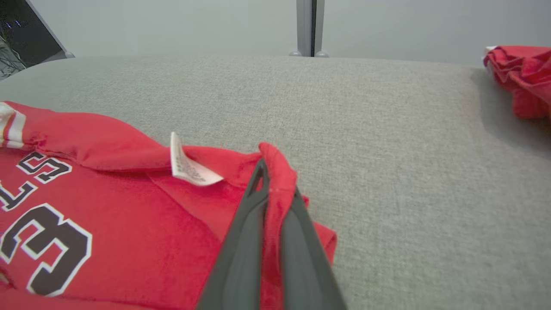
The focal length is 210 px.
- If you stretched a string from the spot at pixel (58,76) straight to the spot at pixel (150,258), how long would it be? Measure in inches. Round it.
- 16 inches
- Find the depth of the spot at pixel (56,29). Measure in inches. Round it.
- 31 inches
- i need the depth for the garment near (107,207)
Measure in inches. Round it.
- 6 inches
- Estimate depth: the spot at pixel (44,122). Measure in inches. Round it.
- 8 inches
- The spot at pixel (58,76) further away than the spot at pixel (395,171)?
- yep
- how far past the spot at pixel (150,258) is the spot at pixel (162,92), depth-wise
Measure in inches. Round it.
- 5 inches
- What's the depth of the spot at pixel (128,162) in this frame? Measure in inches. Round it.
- 6 inches
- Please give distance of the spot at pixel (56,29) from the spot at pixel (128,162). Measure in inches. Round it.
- 43 inches
